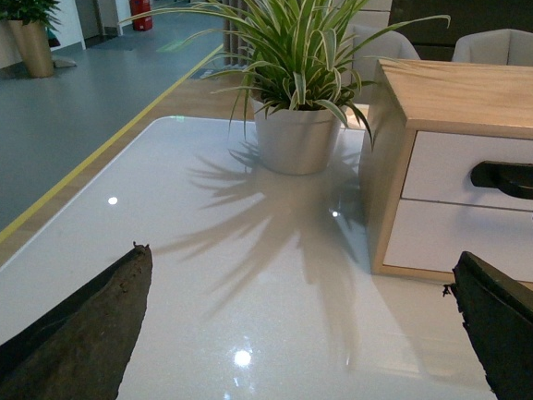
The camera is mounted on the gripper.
How far apart sideways are the gripper tips and the handle seen at (528, 182), and in what direction? 9.4 in right
Project the fingertip-to-handle seen at (528, 182) vector onto the approach axis: how long is it? 8.6 in
